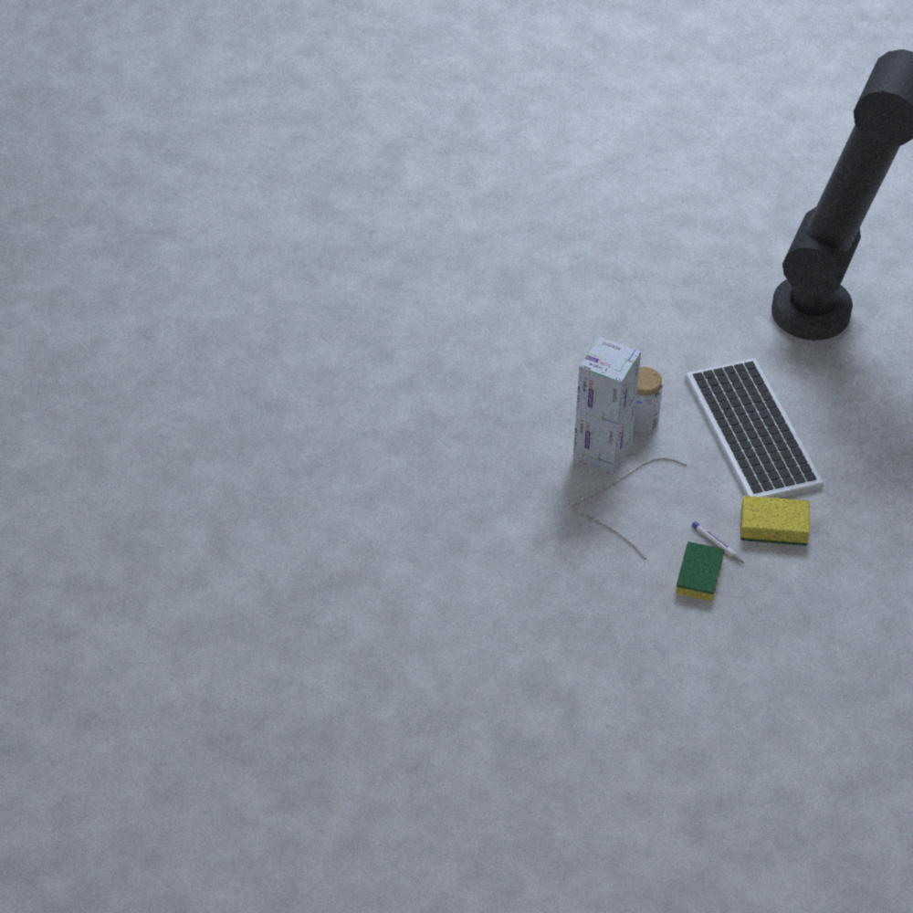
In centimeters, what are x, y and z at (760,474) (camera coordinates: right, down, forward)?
(50.1, 2.9, 354.1)

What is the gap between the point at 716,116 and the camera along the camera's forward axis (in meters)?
4.183

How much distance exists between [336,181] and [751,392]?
920mm

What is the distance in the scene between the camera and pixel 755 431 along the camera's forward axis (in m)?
3.605

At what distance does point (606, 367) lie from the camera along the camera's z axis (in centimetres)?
341.4

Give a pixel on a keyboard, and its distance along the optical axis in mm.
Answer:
(753, 430), 3606 mm

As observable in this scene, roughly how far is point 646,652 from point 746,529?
0.282 metres

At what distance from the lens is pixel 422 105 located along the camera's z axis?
4.200m

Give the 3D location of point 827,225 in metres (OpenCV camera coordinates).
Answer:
(0.623, -0.387, 3.609)

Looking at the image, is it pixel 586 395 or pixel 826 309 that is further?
pixel 826 309

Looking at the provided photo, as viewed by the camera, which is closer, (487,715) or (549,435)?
(487,715)

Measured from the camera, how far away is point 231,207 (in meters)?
3.998

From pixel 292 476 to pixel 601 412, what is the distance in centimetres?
52.2

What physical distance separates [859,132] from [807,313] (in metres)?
0.408

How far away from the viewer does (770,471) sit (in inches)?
139.70

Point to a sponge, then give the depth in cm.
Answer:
(775, 520), 345.2 cm

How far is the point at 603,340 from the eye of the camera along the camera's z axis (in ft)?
11.336

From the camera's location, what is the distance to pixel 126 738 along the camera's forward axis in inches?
126.25

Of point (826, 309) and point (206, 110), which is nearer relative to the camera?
point (826, 309)
